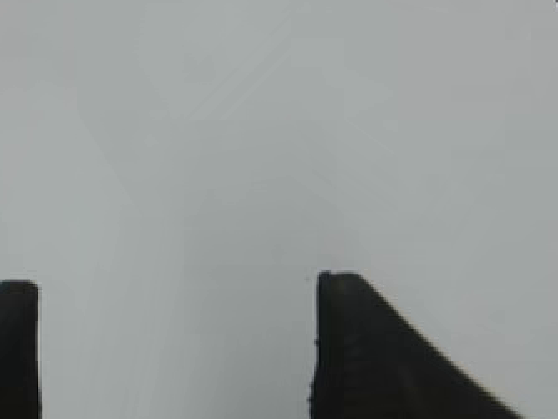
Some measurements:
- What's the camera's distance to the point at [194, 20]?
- 21.4 inches.
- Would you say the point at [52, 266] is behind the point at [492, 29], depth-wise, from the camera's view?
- No.
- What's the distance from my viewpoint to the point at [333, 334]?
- 4.3 inches.
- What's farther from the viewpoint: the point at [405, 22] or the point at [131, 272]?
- The point at [405, 22].
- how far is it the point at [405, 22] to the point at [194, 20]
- 5.5 inches.
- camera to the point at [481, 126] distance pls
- 20.0 inches.
